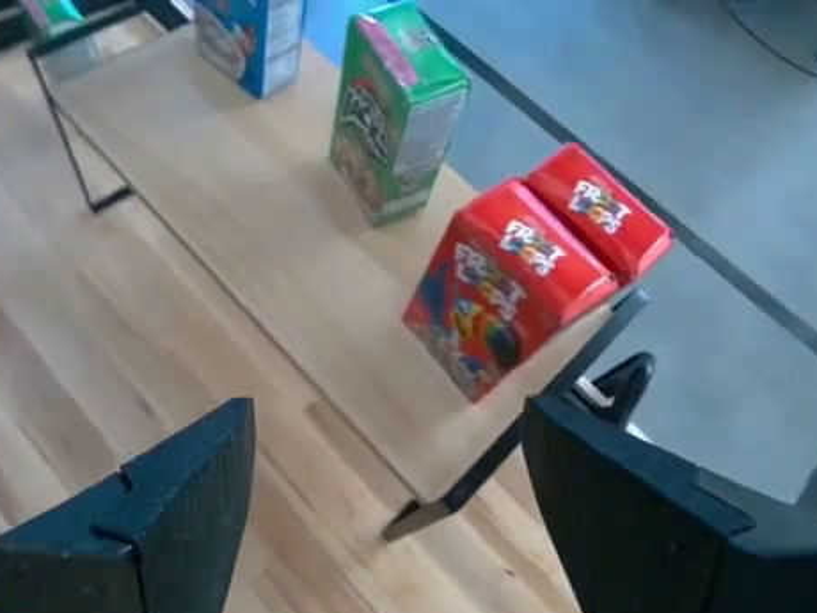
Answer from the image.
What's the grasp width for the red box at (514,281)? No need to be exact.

73 mm.

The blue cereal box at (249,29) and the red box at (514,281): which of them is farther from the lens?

The blue cereal box.

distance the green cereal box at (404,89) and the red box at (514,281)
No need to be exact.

121 mm.

